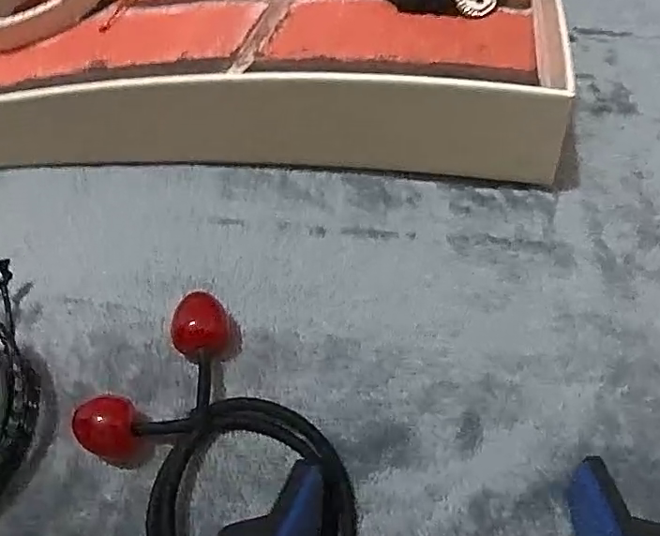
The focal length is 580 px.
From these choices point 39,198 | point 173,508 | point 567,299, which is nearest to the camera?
point 173,508

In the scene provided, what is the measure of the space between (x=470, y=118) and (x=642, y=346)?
0.077 metres

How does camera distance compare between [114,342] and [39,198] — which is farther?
[39,198]

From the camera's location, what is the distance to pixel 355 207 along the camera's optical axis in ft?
0.555

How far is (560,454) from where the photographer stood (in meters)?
0.115

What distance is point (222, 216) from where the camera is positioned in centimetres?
17.3

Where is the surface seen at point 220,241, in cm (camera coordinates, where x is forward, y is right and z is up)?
(16.7, -3.2, 0.8)

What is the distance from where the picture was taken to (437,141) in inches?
6.40

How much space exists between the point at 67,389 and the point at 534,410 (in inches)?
4.65

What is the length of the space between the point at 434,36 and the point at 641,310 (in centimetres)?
14.9

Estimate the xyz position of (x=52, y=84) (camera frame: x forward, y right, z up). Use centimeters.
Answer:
(24.5, -13.4, 8.8)

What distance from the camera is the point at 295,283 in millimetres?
155

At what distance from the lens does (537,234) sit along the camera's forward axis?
15.6 centimetres

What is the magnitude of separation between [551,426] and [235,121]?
0.123m

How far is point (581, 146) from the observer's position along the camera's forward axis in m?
0.177

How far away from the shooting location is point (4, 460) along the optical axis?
4.74 inches

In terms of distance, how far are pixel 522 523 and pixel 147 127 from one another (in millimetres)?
157

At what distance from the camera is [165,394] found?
13.7 cm

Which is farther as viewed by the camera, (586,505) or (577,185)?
(577,185)

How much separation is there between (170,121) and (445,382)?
4.54 inches

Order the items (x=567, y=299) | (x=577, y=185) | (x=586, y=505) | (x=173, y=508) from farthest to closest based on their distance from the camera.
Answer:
(x=577, y=185) → (x=567, y=299) → (x=173, y=508) → (x=586, y=505)

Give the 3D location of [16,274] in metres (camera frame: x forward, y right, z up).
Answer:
(0.168, -0.102, 0.001)

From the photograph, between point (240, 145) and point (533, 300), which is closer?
point (533, 300)
